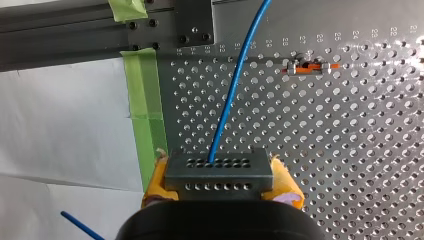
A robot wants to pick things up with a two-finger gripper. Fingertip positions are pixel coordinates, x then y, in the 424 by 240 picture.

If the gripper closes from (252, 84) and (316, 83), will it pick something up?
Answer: No

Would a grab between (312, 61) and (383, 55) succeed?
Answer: No

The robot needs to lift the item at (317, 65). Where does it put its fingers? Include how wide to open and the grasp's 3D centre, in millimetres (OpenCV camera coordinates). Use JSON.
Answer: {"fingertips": [[306, 47], [307, 85]], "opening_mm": 31, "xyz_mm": [78, -51, 250]}

